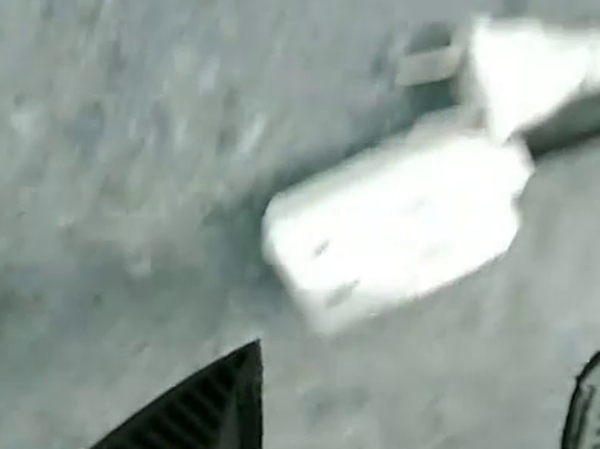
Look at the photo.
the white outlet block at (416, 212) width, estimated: 3.5cm
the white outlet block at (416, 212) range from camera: 14.8cm
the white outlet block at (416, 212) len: 6.0cm
